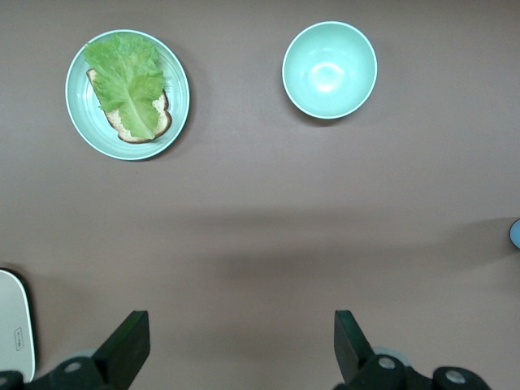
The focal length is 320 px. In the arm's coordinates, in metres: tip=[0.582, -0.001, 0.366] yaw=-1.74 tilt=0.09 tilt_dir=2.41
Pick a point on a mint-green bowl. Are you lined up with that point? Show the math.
Mint-green bowl: at (329, 69)
Spot straight below the gripper: (267, 198)
Offset right in the picture ~ 0.102 m
Offset up in the picture ~ 0.204 m
Picture right, in the arm's axes = (cos(yaw), sin(yaw)) = (cos(-1.74), sin(-1.74)) = (-0.168, -0.986)
Picture up, in the arm's axes = (-sin(yaw), cos(yaw)) = (0.986, -0.168)
Move = offset right * picture right + offset up * picture up = 0.102 * (-0.168, -0.986) + 0.204 * (0.986, -0.168) = (0.184, -0.135) m
New position = tip + move = (0.582, -0.001) + (0.184, -0.135) = (0.766, -0.136) m
Length of the move = sqrt(0.184**2 + (-0.135)**2) = 0.228 m
Lined up (within 0.02 m)? 0.228 >= 0.02, so no
